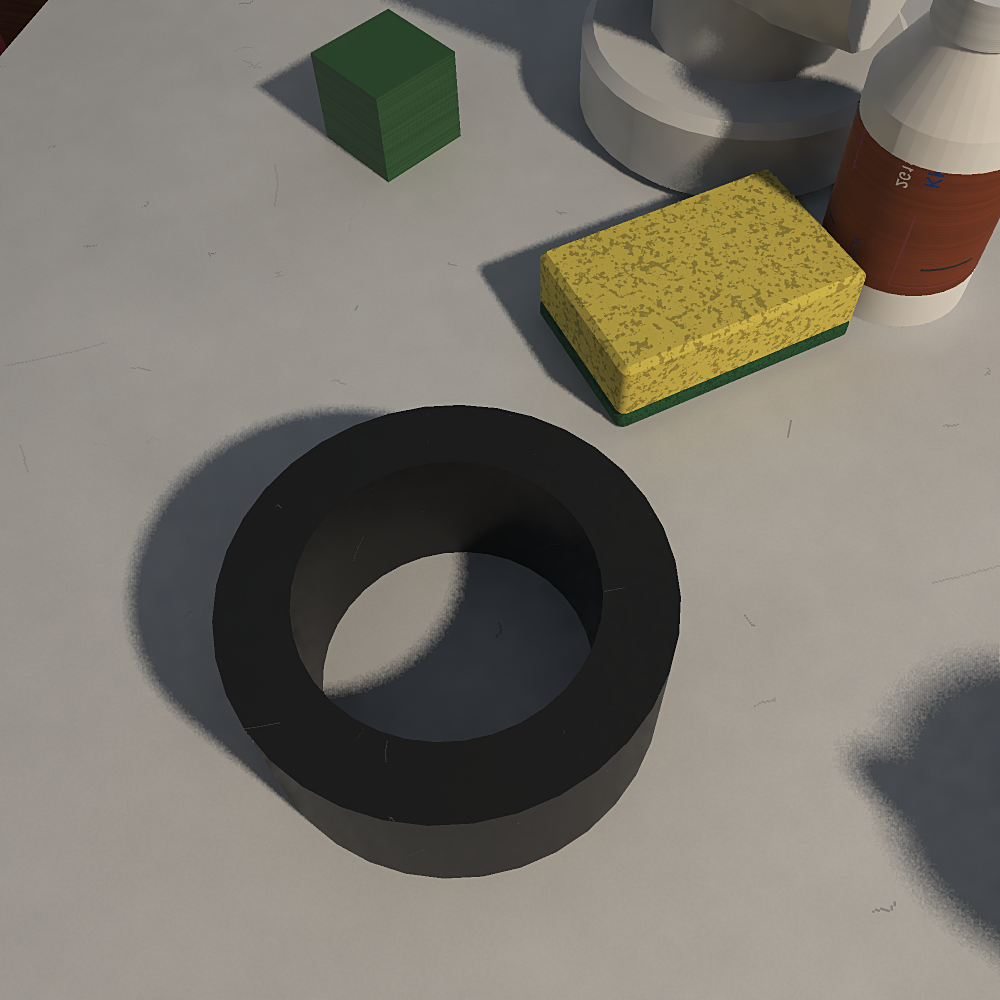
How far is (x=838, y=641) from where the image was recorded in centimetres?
30.2

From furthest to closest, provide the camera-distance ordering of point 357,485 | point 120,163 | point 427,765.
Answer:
1. point 120,163
2. point 357,485
3. point 427,765

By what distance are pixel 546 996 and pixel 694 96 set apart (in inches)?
11.51

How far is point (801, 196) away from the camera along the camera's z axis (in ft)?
1.31

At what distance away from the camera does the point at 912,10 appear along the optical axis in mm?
457

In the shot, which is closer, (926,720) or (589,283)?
(926,720)

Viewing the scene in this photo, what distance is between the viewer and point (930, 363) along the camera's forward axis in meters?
0.35

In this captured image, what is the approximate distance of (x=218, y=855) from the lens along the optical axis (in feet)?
0.90

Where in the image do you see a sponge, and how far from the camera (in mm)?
(697, 295), 335 mm

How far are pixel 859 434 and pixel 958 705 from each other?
0.300 ft

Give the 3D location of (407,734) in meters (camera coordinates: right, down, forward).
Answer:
(-0.025, 0.064, 0.291)

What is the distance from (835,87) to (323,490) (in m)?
0.24

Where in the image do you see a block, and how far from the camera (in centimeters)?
[388, 93], 38.0 centimeters

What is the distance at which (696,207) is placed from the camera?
0.36 m

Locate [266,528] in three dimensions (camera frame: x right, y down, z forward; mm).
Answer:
(-59, 7, 271)

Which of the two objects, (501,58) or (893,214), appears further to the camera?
(501,58)

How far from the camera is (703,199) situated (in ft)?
1.17

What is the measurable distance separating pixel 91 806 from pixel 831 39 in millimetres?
321

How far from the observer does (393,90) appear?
38.0 centimetres
